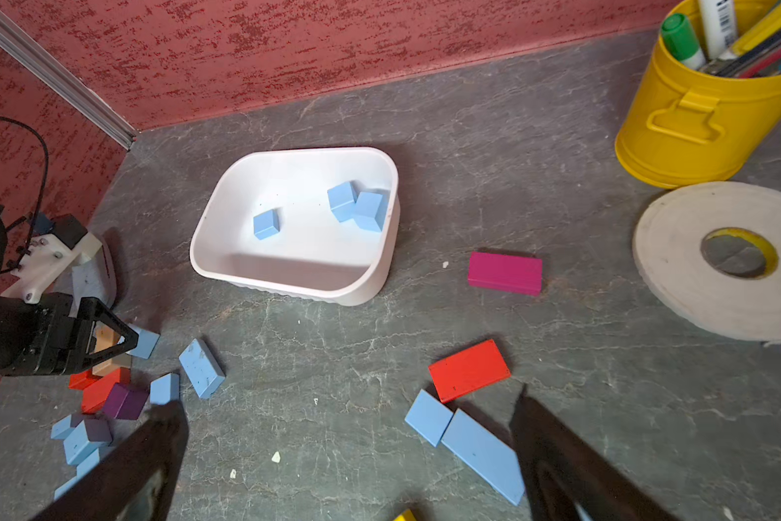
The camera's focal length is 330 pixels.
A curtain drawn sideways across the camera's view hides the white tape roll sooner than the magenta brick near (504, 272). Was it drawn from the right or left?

right

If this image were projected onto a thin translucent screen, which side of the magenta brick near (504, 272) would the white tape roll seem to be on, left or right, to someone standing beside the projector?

right

